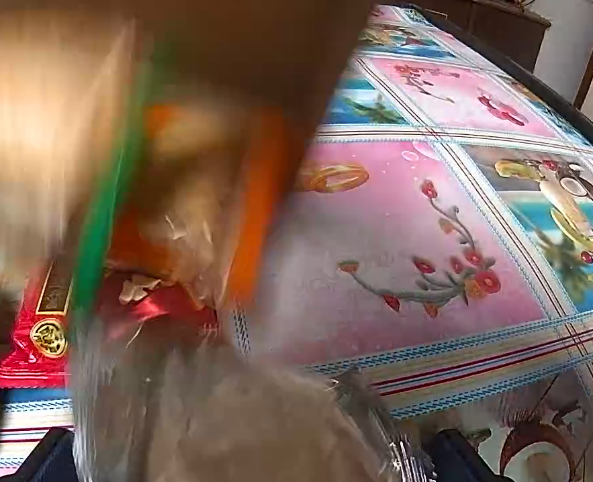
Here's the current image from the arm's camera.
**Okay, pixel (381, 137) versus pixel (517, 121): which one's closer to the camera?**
Pixel (381, 137)

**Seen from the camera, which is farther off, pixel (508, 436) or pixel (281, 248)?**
Pixel (281, 248)

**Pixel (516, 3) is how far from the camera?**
122 centimeters

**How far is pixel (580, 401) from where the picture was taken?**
12 centimeters

